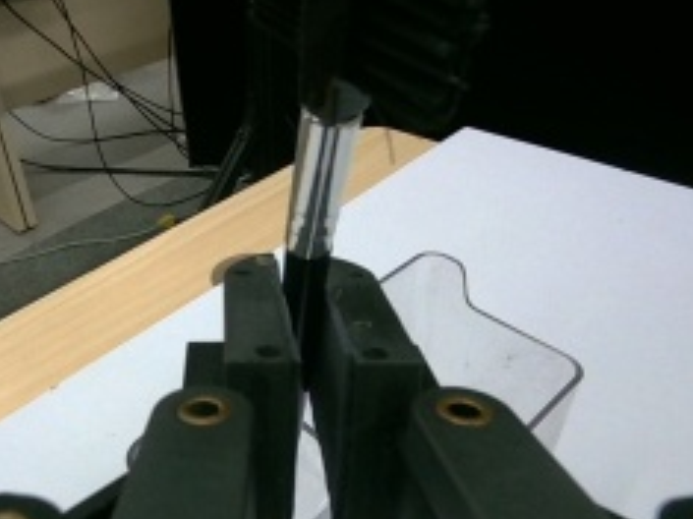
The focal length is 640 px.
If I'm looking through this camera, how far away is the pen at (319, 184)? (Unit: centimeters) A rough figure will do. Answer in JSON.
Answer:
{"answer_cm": 9}
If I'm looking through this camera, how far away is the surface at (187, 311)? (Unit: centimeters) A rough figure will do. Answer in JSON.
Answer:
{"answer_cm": 35}
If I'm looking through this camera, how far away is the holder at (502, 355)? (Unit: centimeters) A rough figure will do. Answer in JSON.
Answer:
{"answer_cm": 22}
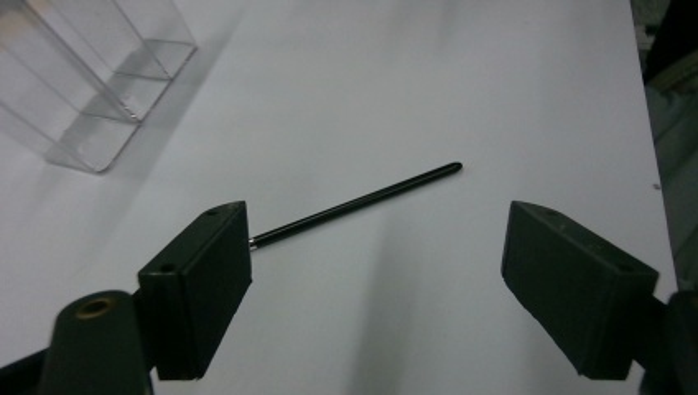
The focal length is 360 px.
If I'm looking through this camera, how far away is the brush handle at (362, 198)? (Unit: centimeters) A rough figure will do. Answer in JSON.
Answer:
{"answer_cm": 19}
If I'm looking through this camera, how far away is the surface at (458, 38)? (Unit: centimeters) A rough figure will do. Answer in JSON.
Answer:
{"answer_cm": 24}
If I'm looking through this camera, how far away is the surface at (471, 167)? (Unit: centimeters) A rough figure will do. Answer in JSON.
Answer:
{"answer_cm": 19}
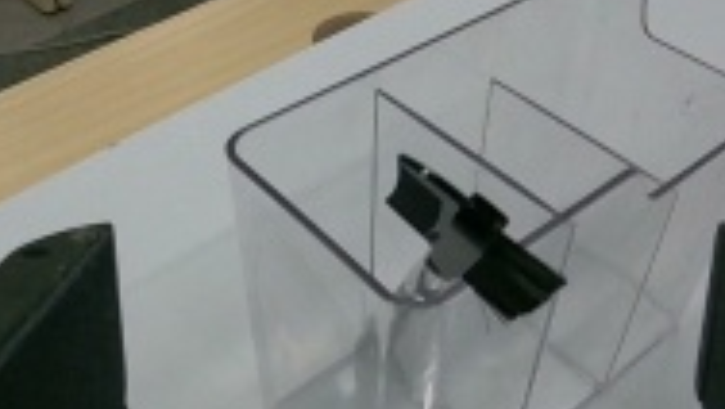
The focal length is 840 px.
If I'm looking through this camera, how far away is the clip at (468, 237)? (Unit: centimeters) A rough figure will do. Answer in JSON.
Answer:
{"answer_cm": 10}
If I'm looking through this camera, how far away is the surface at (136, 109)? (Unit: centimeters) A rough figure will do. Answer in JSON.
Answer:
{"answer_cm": 38}
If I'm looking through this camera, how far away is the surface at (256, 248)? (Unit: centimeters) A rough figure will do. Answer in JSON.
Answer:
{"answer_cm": 18}
